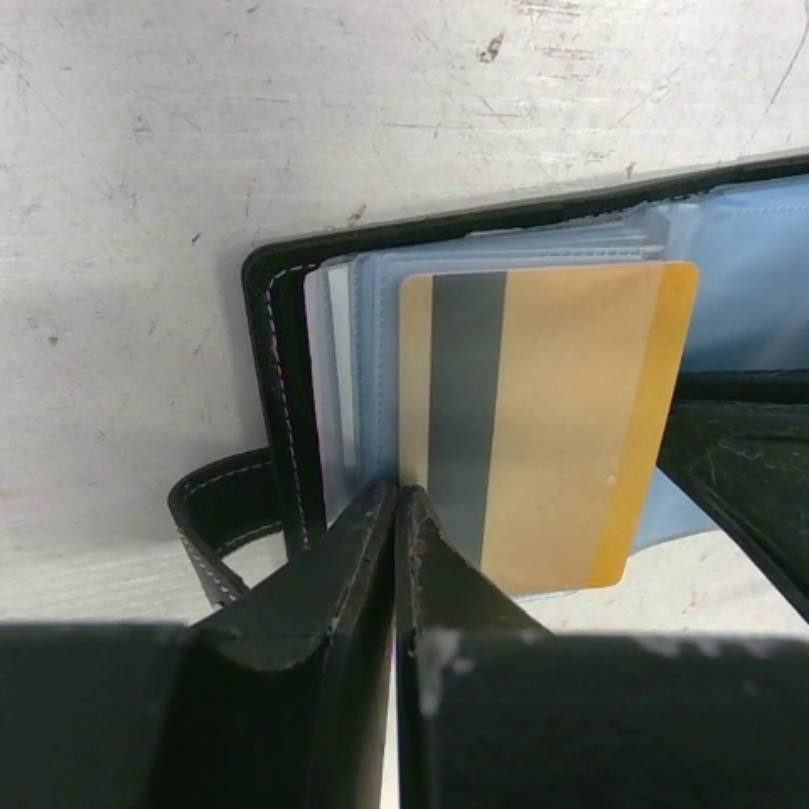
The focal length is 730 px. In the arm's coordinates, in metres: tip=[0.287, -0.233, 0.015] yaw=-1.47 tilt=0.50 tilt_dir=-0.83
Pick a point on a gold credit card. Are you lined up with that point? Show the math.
Gold credit card: pixel (551, 422)
Where the gripper would land: (380, 470)
Gap right in the image ≈ 0.030 m
Gap up in the image ≈ 0.016 m
Image right, in the arm's axes = (cos(yaw), sin(yaw)) = (cos(-1.47), sin(-1.47)) = (0.101, -0.995)
Image up, in the arm's axes = (-sin(yaw), cos(yaw)) = (0.995, 0.101)
Move = gap right × image right + gap up × image up = 0.030 × (0.101, -0.995) + 0.016 × (0.995, 0.101) = (0.019, -0.028) m
New position = tip + move = (0.287, -0.233) + (0.019, -0.028) = (0.306, -0.261) m
Distance to move = √(0.019² + (-0.028)²) = 0.034 m
Lined up (within 0.02 m)? 0.034 ≥ 0.02, so no
